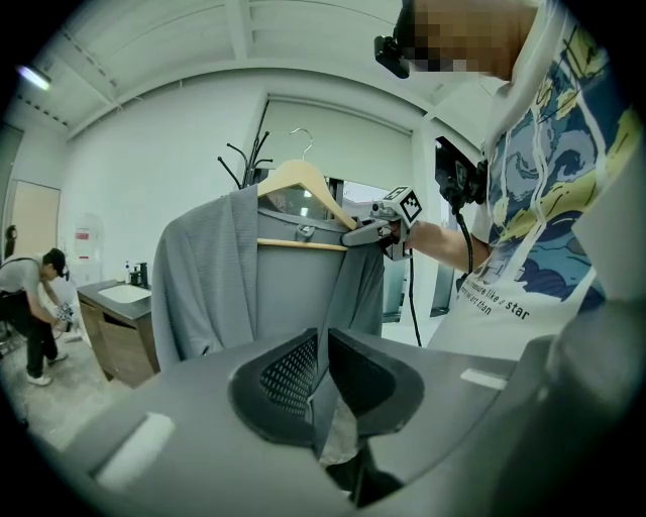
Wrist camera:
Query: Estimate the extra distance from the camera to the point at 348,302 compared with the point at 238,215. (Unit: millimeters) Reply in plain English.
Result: Something like 83mm.
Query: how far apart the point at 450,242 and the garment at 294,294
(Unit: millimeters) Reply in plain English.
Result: Just about 402mm.
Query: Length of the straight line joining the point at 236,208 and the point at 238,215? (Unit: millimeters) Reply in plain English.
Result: They're about 13mm apart.
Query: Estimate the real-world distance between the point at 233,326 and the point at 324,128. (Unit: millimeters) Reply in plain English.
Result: The distance is about 1539mm.
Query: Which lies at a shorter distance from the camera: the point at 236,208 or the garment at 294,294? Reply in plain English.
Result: It looks like the point at 236,208 is nearer.
